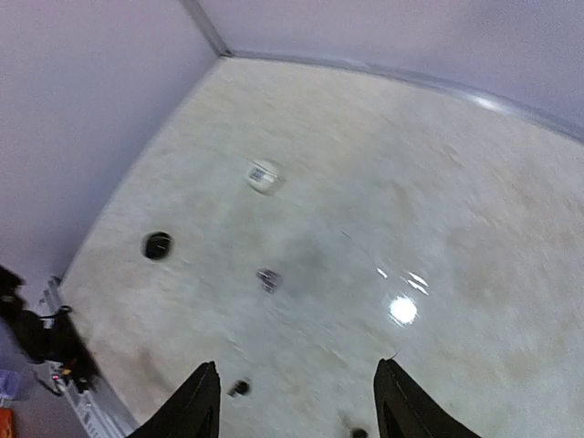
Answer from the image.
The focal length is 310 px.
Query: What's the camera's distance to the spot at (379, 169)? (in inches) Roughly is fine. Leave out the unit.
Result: 17
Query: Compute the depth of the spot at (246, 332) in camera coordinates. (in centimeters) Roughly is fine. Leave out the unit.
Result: 38
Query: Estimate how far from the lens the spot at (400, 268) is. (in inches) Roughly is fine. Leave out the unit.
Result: 14
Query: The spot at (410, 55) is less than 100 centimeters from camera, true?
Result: Yes.
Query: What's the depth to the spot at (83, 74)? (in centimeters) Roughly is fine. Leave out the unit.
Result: 50
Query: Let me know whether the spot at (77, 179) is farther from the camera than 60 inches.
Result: No.
